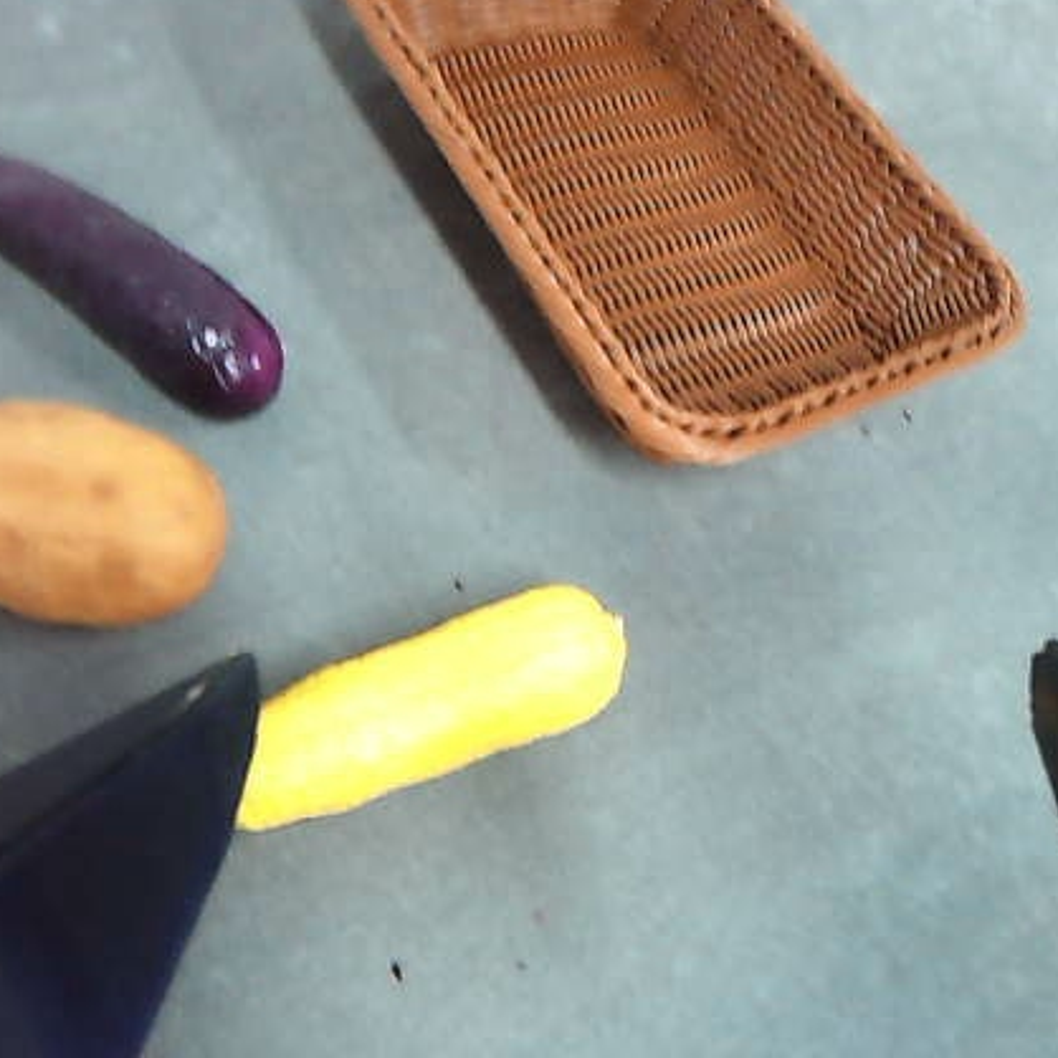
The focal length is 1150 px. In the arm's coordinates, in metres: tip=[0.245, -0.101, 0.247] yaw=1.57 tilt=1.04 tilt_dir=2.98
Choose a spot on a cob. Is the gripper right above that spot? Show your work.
Cob: at (431, 704)
Going straight down, the gripper lands: below the image
Gap right in the image ≈ -0.014 m
Gap up in the image ≈ 0.087 m
Image right, in the arm's axes = (cos(yaw), sin(yaw)) = (cos(1.57), sin(1.57)) = (0.001, 1.000)
Image up, in the arm's axes = (-sin(yaw), cos(yaw)) = (-1.000, 0.001)
Move = gap right × image right + gap up × image up = -0.014 × (0.001, 1.000) + 0.087 × (-1.000, 0.001) = (-0.087, -0.014) m
Goal = tip + move = (0.245, -0.101) + (-0.087, -0.014) = (0.158, -0.115) m
Distance to move = √((-0.087)² + (-0.014)²) = 0.088 m
Lined up (within 0.02 m)? 0.088 ≥ 0.02, so no
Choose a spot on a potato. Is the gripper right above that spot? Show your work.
Potato: at (51, 510)
Going straight down, the gripper lands: below the image
Gap right in the image ≈ -0.123 m
Gap up in the image ≈ 0.124 m
Image right, in the arm's axes = (cos(yaw), sin(yaw)) = (cos(1.57), sin(1.57)) = (0.001, 1.000)
Image up, in the arm's axes = (-sin(yaw), cos(yaw)) = (-1.000, 0.001)
Move = gap right × image right + gap up × image up = -0.123 × (0.001, 1.000) + 0.124 × (-1.000, 0.001) = (-0.124, -0.123) m
Goal = tip + move = (0.245, -0.101) + (-0.124, -0.123) = (0.121, -0.224) m
Distance to move = √((-0.124)² + (-0.123)²) = 0.175 m
Lined up (within 0.02 m)? 0.175 ≥ 0.02, so no
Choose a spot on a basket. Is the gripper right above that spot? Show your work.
Basket: at (669, 160)
Going straight down, the gripper lands: below the image
Gap right in the image ≈ 0.068 m
Gap up in the image ≈ 0.382 m
Image right, in the arm's axes = (cos(yaw), sin(yaw)) = (cos(1.57), sin(1.57)) = (0.001, 1.000)
Image up, in the arm's axes = (-sin(yaw), cos(yaw)) = (-1.000, 0.001)
Move = gap right × image right + gap up × image up = 0.068 × (0.001, 1.000) + 0.382 × (-1.000, 0.001) = (-0.382, 0.068) m
Goal = tip + move = (0.245, -0.101) + (-0.382, 0.068) = (-0.137, -0.033) m
Distance to move = √((-0.382)² + 0.068²) = 0.388 m
Lined up (within 0.02 m)? 0.388 ≥ 0.02, so no
